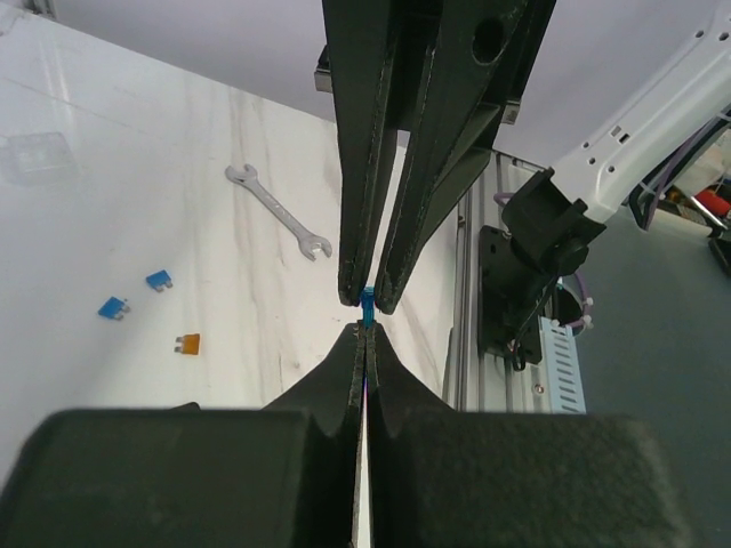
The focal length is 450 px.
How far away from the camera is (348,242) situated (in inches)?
5.50

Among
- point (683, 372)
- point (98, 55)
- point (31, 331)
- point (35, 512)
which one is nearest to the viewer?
point (35, 512)

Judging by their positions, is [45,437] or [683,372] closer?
[45,437]

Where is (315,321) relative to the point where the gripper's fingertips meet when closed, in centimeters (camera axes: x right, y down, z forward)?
(-4.1, 2.6, 28.3)

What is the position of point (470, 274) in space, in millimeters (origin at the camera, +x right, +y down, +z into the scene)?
(126, -2, 538)

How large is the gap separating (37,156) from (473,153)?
49.7 centimetres

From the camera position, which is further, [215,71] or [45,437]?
[215,71]

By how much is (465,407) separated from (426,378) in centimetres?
4.4

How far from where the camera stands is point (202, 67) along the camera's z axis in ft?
2.215

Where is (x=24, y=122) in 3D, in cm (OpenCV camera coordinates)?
(-38.0, -17.1, 49.3)

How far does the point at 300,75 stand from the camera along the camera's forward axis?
65.6 centimetres

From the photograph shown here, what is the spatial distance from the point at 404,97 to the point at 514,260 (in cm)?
39.4

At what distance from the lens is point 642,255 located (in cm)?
67.3

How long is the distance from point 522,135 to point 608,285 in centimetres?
27.7

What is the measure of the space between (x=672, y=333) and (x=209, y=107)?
0.687 metres

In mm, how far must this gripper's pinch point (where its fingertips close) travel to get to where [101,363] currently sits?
290

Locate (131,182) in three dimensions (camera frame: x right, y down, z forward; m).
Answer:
(-0.254, -0.102, 0.484)

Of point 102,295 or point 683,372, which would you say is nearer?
point 102,295

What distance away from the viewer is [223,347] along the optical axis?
0.389 metres

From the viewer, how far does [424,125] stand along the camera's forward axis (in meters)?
0.121

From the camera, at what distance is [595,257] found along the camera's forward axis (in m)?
0.636

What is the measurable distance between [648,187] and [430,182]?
731mm

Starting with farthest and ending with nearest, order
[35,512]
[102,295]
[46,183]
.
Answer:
1. [46,183]
2. [102,295]
3. [35,512]

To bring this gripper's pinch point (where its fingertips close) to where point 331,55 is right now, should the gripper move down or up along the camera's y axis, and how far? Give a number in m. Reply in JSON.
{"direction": "up", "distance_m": 0.077}

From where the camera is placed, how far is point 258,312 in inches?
16.62

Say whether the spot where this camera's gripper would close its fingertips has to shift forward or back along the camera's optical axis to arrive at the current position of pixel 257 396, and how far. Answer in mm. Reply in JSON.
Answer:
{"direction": "forward", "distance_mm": 220}

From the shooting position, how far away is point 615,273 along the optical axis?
0.623m
